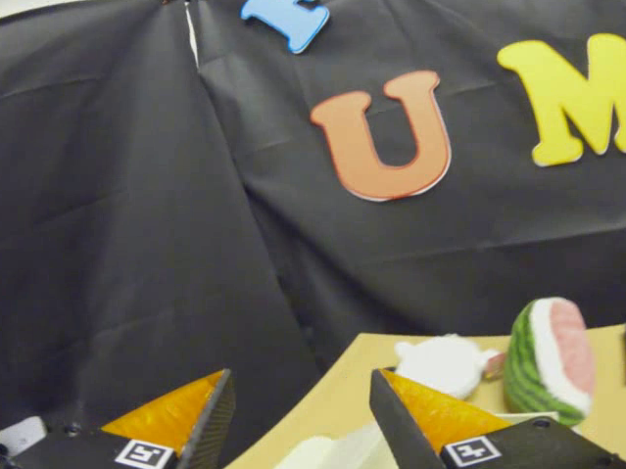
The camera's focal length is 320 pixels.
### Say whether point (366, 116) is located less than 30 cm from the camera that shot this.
No

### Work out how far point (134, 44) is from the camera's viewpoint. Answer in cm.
71.4 cm

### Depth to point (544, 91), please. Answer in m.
0.453 m

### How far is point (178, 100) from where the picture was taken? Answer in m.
0.811 m

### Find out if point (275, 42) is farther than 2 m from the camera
No

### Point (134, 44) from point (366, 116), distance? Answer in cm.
80.6 cm

